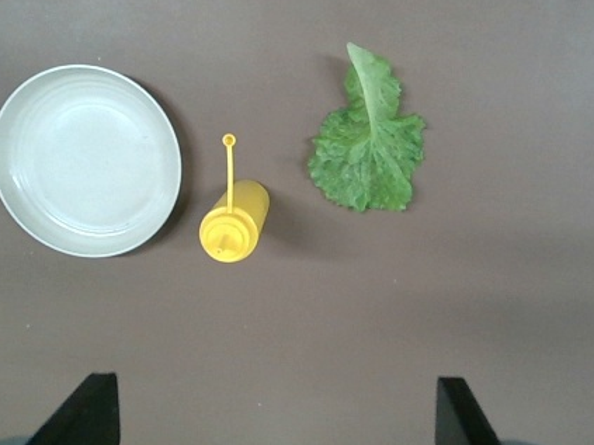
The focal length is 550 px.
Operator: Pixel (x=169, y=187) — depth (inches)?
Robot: Roughly 22.4 inches.
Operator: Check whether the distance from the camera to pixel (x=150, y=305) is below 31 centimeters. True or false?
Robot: false
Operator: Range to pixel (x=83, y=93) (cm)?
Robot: About 55.9 centimeters from the camera.
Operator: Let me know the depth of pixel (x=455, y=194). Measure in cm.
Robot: Close to 56.7 centimeters.
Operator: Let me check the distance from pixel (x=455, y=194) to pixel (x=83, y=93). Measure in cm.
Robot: 40.1 centimeters or so.
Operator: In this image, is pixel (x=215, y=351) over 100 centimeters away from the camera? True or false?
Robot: false
